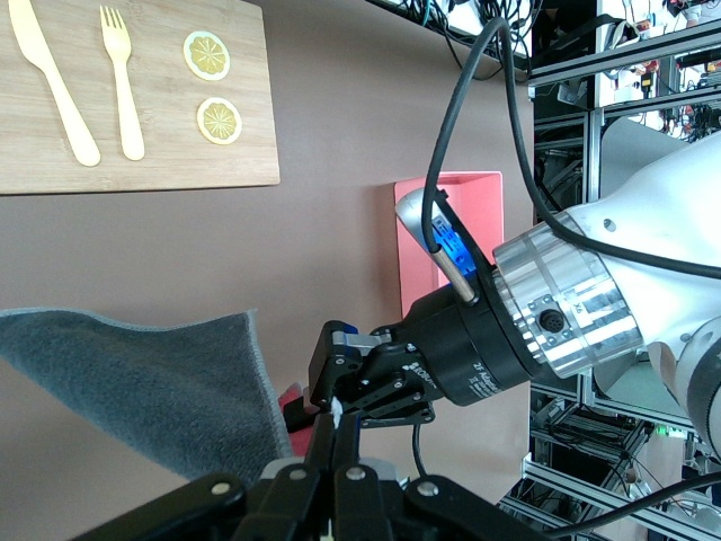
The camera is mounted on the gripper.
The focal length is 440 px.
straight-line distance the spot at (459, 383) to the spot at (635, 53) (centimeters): 107.6
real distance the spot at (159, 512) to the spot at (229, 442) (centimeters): 11.6
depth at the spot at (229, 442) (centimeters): 21.1
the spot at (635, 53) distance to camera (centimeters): 102.5
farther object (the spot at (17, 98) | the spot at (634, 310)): spot at (17, 98)
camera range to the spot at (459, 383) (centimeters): 34.5
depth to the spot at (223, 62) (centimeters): 57.1
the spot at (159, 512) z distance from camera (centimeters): 10.0
